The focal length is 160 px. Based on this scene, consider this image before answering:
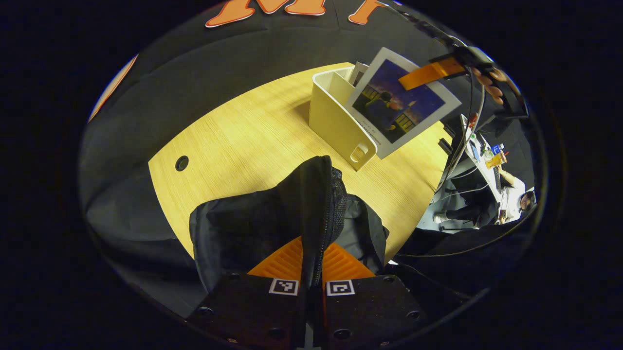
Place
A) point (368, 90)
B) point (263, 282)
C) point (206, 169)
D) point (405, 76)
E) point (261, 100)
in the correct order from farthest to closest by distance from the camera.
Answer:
point (261, 100) → point (206, 169) → point (368, 90) → point (405, 76) → point (263, 282)

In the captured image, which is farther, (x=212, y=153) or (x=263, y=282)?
(x=212, y=153)

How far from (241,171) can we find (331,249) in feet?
1.17

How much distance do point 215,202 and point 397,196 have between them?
486 millimetres

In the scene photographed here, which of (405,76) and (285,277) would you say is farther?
(405,76)

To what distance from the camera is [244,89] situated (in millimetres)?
455

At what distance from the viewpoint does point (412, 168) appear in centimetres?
43.9

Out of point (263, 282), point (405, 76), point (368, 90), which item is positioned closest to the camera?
point (263, 282)

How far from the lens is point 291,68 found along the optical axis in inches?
19.35

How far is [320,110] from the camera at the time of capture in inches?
14.00

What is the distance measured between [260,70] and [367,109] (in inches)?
17.01

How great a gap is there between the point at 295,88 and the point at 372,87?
0.39 m

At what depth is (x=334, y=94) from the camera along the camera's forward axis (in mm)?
371

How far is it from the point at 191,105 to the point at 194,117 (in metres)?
0.07

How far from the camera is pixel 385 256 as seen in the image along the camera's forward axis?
33.7cm

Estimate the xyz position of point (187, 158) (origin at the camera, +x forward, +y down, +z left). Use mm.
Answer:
(386, -76, 401)

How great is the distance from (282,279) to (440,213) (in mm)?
1991

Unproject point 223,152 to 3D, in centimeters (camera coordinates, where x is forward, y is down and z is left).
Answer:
(40.3, -8.8, 25.6)

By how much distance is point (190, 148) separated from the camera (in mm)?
397

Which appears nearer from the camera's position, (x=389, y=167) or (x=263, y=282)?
(x=263, y=282)

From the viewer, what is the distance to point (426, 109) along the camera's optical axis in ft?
0.59

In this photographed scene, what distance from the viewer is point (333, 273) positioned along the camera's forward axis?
3.12 inches

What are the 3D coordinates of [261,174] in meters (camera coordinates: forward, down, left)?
(0.391, -0.013, 0.129)
